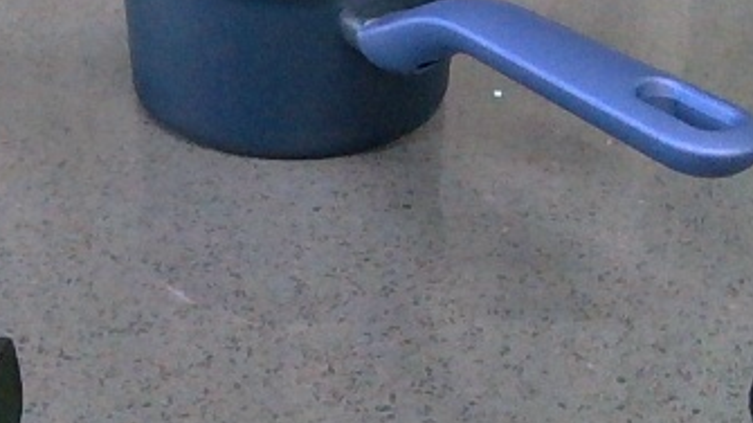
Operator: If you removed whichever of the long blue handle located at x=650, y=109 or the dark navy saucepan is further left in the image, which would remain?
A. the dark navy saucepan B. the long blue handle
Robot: B
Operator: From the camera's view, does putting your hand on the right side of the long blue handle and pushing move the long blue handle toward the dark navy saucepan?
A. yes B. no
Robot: A
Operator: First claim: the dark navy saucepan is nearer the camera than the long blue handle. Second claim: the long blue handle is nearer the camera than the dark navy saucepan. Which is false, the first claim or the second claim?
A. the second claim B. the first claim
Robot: B
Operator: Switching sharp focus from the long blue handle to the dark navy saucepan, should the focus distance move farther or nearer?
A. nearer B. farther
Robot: B
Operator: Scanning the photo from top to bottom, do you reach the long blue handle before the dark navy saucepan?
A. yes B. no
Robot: B
